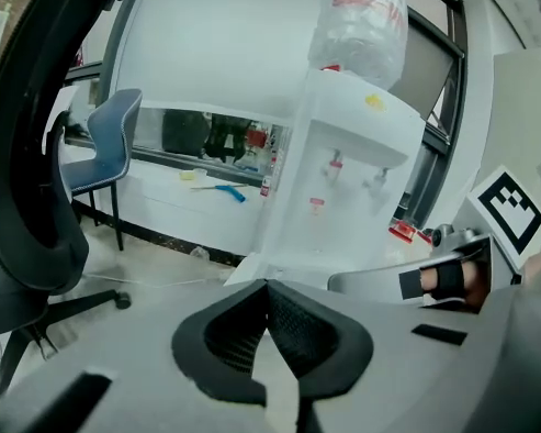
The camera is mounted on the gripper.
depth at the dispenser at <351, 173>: 13.5 in
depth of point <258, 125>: 43.3 in
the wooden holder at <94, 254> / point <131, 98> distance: no wooden holder visible
